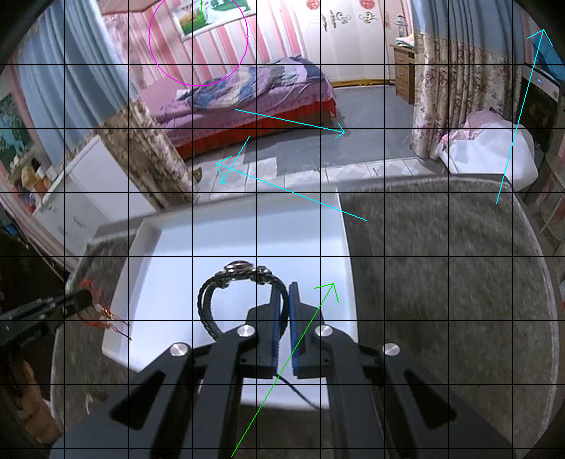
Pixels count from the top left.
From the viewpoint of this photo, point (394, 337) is 18 cm away.
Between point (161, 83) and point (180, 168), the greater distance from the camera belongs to point (161, 83).
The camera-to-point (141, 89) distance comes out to 217 cm.
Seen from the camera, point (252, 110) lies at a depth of 176 cm.
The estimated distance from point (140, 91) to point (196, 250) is 318 cm.
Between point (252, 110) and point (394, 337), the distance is 204 cm.
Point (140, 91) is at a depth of 203 cm.
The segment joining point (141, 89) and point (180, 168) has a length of 222 cm.
